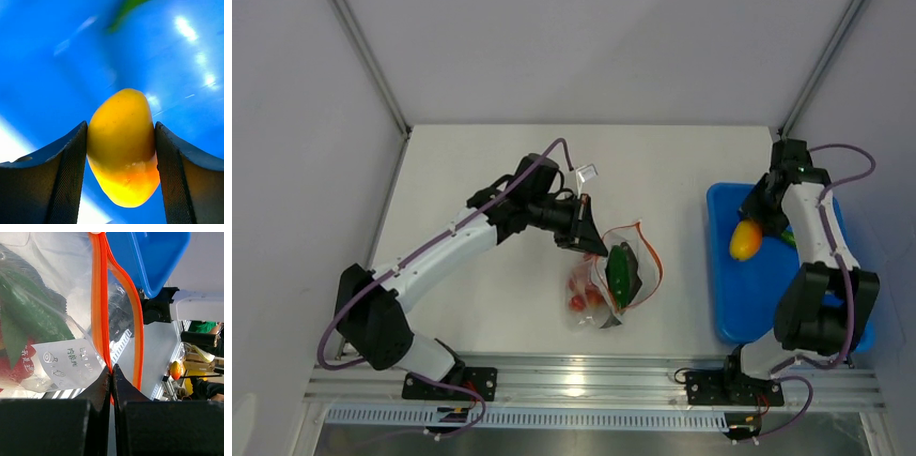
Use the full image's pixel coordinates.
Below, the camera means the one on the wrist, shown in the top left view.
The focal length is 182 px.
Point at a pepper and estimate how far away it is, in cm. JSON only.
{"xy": [122, 145], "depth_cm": 12.5}
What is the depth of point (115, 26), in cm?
23.3
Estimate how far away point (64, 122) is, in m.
0.300
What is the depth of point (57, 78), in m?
0.271
